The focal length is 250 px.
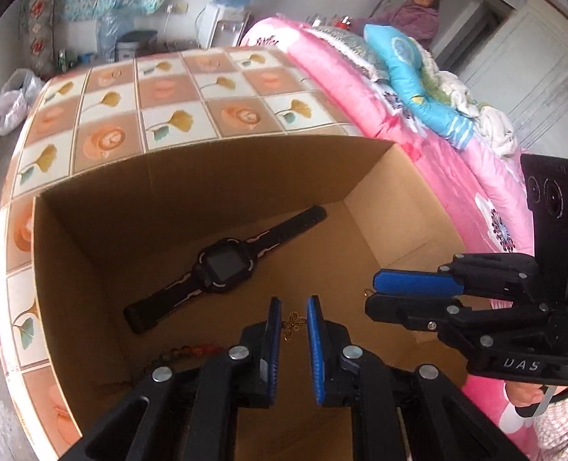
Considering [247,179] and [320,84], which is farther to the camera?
[320,84]

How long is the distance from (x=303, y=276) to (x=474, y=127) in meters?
0.825

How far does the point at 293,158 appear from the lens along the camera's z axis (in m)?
0.196

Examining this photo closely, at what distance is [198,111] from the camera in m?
0.317

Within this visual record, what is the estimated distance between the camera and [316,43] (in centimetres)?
53.2

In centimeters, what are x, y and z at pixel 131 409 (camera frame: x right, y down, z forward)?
(-4.4, 4.9, 4.6)

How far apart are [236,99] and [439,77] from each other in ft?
3.206

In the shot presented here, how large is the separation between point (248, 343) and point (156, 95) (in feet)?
1.274

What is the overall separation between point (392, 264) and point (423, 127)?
48.6 centimetres

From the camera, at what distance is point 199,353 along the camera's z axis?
176mm

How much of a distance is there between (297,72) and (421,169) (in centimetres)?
32.7

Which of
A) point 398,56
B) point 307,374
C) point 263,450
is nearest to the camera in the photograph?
point 263,450

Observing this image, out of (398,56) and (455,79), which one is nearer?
(398,56)

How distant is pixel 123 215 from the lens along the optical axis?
0.490ft

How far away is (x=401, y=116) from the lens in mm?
477

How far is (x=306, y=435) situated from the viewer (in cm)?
16.6

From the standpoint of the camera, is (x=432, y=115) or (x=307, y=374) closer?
(x=307, y=374)

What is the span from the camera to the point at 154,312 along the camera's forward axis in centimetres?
18.1

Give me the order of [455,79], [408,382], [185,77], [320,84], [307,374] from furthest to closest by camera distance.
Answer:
[455,79]
[320,84]
[185,77]
[307,374]
[408,382]

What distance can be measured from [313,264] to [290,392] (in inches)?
5.25

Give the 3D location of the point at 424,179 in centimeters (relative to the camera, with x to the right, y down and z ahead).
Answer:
(14.3, -5.4, 22.1)

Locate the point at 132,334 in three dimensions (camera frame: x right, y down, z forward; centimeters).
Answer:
(-12.9, 8.5, 16.7)

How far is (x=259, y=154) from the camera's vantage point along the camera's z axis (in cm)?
17.3
